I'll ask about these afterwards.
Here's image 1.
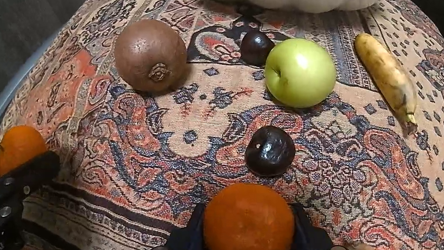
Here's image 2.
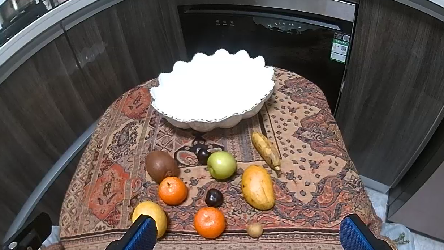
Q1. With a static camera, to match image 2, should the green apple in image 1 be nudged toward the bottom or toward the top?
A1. Toward the bottom.

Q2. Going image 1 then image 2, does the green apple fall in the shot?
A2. Yes.

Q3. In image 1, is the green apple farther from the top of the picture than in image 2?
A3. No.

